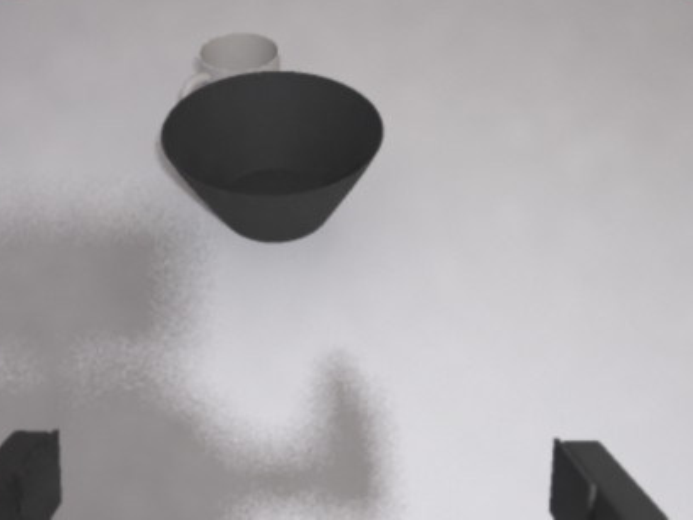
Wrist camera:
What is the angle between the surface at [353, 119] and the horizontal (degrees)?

65

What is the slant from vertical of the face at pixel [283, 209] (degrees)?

24

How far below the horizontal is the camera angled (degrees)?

45

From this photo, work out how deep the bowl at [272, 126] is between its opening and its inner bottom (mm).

74

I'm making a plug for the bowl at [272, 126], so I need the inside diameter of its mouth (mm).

162

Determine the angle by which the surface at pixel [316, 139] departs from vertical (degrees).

27

